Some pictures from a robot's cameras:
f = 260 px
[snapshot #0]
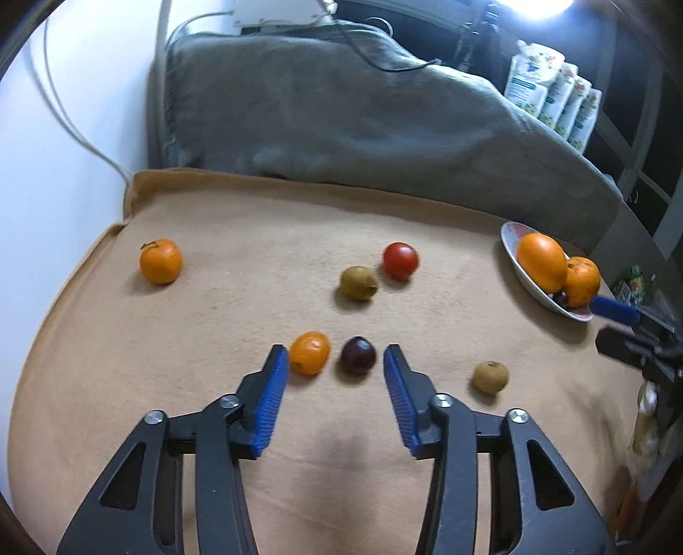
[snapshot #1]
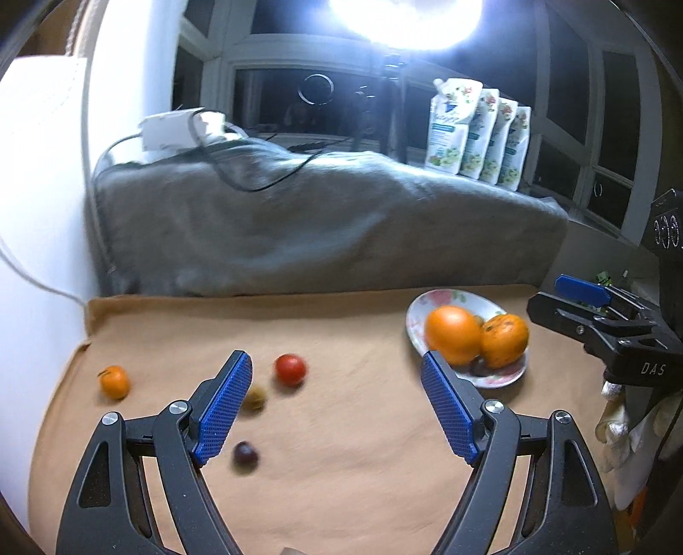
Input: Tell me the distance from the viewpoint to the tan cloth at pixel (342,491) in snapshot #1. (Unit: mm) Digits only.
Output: 165
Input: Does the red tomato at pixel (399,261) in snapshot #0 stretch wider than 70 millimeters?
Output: no
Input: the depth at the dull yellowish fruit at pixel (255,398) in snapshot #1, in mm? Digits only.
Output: 218
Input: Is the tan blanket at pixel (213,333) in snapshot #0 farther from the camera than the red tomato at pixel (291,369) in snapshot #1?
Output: no
